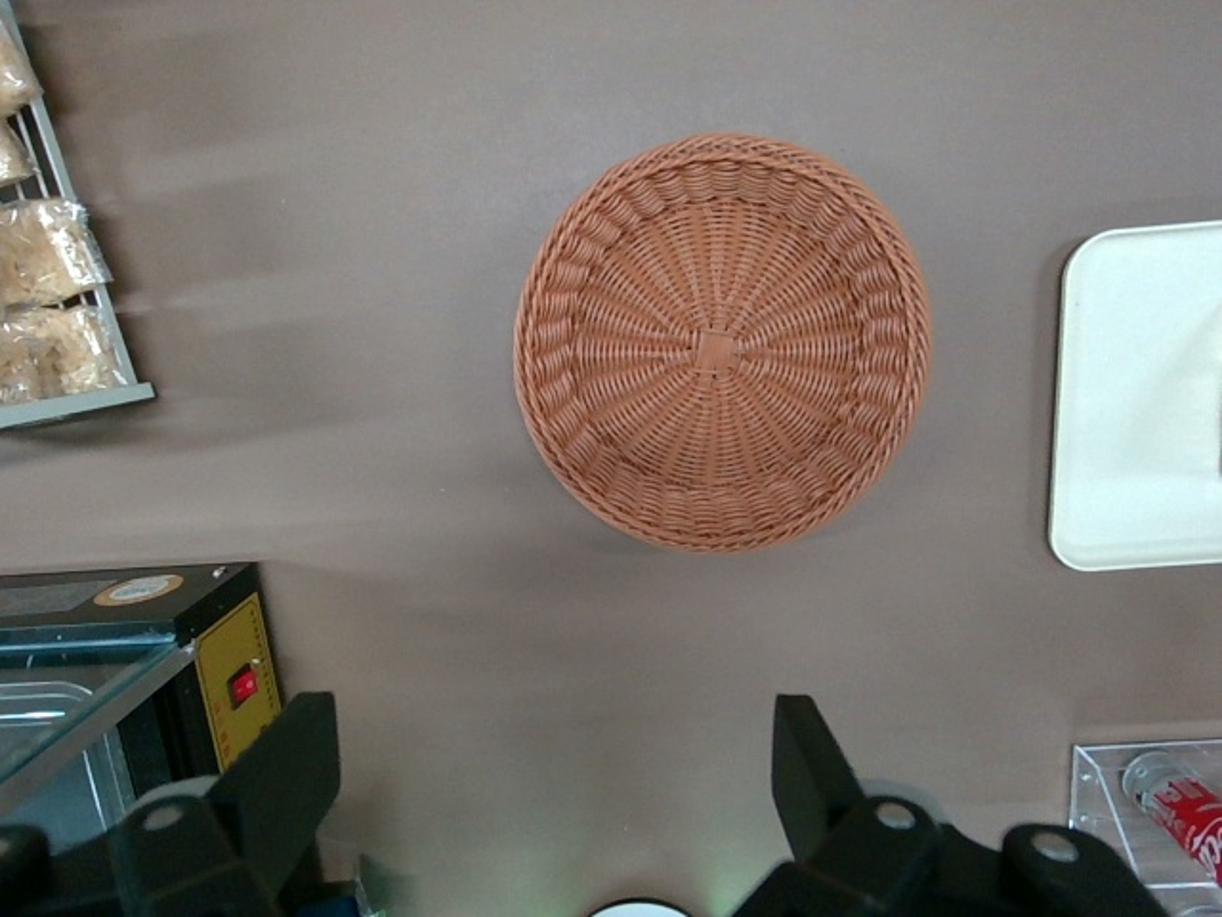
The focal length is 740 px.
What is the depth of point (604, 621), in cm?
63.5
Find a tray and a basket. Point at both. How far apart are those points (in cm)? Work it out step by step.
Tray: pixel (1138, 381), depth: about 56.9 cm
Basket: pixel (722, 329), depth: about 56.3 cm
Gap in the image plane: about 32.5 cm
Depth gap = 56.9 - 56.3 = 0.6 cm
Straight-line distance = sqrt(gap in the image plane^2 + depth gap^2) = sqrt(32.5^2 + 0.6^2) = 32.5 cm
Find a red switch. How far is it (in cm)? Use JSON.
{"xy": [243, 686], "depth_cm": 59.0}
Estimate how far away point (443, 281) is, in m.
0.575
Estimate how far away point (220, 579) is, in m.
0.586
